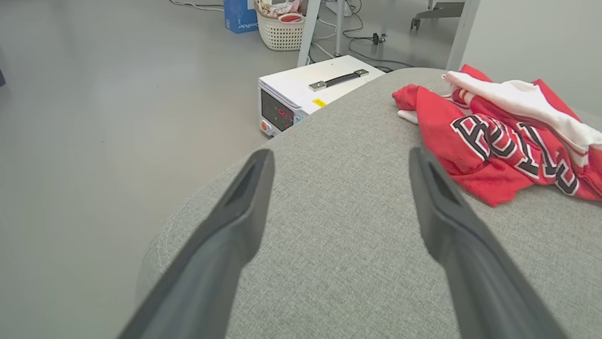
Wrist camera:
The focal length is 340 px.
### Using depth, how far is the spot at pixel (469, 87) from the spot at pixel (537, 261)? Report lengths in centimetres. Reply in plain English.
Just about 17.2 centimetres.

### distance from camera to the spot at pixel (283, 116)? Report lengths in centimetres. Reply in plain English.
Its depth is about 85.4 centimetres.

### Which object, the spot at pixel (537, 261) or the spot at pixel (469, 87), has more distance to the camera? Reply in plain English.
The spot at pixel (469, 87) is more distant.

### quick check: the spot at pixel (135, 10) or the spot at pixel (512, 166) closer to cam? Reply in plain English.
Pretty sure it's the spot at pixel (512, 166).

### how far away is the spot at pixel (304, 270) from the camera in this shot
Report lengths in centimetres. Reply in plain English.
About 24.9 centimetres.

